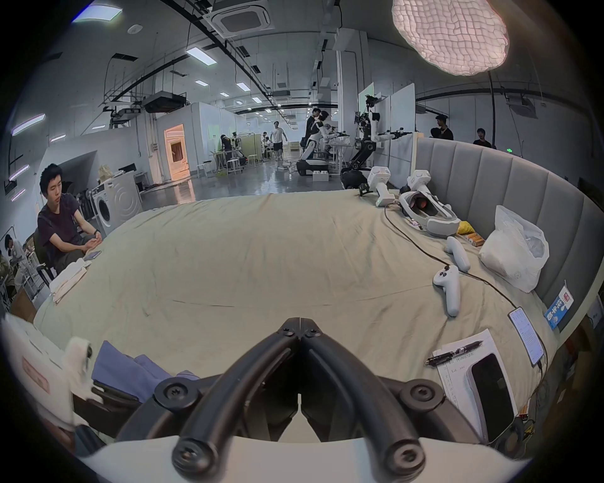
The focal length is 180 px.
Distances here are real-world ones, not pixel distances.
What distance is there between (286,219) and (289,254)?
0.738 ft

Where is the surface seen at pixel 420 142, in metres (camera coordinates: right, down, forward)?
(0.690, -0.580, 0.788)

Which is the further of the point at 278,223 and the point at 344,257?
the point at 278,223

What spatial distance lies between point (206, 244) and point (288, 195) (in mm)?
541

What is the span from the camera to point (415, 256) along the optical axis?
1.395 ft

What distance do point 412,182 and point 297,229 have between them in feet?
2.195

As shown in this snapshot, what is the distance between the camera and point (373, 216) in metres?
0.657

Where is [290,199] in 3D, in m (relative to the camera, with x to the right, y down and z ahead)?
(-0.057, -0.212, 0.876)

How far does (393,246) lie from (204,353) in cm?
51.5

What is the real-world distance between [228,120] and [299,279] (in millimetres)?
7571

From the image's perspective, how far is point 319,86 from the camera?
5.047 metres

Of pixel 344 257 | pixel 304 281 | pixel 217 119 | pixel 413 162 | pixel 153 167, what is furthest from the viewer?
pixel 217 119

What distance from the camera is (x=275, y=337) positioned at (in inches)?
3.26

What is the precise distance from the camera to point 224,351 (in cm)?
23.4

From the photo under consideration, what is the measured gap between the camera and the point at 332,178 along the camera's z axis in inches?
135.28

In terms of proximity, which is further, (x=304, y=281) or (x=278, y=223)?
(x=278, y=223)

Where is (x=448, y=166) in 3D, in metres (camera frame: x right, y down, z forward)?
(0.693, -0.355, 0.610)

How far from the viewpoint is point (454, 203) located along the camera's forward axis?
0.611 metres

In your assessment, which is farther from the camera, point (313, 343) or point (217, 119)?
point (217, 119)

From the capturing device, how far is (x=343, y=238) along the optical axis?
0.522m

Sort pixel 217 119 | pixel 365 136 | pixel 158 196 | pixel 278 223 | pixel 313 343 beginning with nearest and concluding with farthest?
pixel 313 343
pixel 278 223
pixel 365 136
pixel 158 196
pixel 217 119

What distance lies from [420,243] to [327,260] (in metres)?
0.305

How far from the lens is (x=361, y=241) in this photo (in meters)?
0.503
